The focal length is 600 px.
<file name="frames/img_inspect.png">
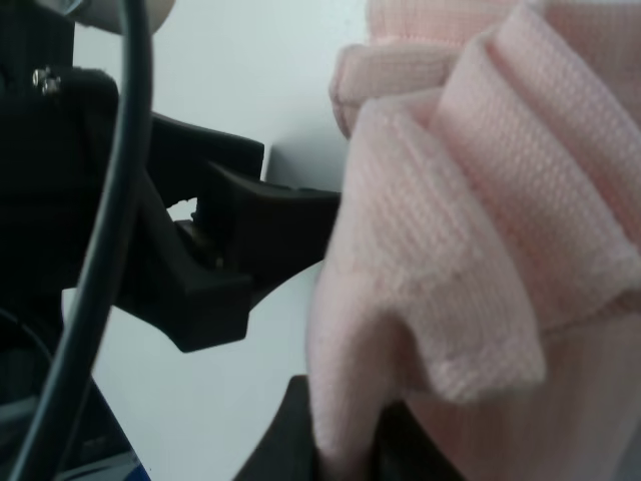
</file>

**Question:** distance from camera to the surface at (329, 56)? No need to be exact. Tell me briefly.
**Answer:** Somewhere near 9 inches.

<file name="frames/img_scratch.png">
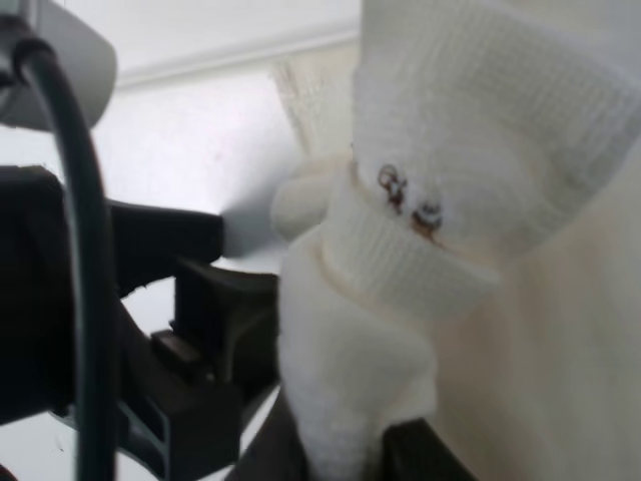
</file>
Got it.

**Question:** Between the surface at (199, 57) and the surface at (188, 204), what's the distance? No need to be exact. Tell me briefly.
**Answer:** Straight line: 3 inches.

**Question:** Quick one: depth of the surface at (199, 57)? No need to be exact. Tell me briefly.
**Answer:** Estimated at 10 inches.

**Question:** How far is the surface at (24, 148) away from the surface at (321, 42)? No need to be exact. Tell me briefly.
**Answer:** I'd say 10 inches.

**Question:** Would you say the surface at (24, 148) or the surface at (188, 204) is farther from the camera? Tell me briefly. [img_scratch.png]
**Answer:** The surface at (24, 148), it's more distant.

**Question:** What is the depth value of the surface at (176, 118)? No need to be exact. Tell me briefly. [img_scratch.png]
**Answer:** It's 11 inches away.

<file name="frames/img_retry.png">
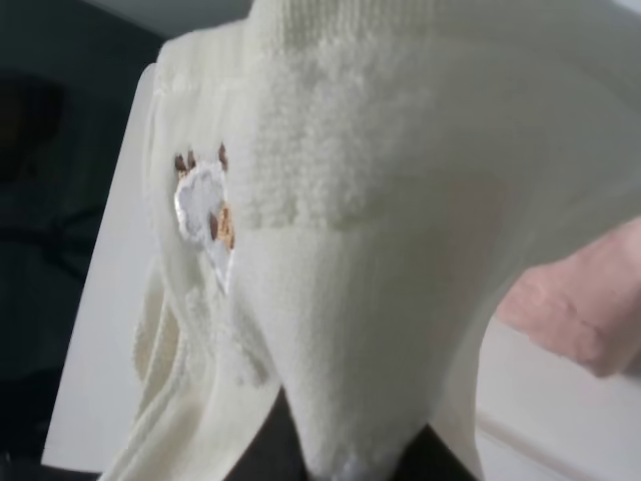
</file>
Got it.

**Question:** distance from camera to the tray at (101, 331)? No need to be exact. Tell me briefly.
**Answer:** The depth is 26 inches.

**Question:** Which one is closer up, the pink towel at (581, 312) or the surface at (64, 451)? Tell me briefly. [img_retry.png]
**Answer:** It's the pink towel at (581, 312).

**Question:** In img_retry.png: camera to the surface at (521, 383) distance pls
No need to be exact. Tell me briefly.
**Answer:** It's 12 inches away.

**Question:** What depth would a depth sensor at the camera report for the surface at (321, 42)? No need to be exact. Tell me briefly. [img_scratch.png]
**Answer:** That's 8 inches.

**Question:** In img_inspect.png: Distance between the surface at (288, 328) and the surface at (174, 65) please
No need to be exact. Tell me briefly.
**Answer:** About 6 inches, straight-line.

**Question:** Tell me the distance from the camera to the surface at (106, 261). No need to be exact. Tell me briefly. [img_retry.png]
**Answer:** Looks like 27 inches.

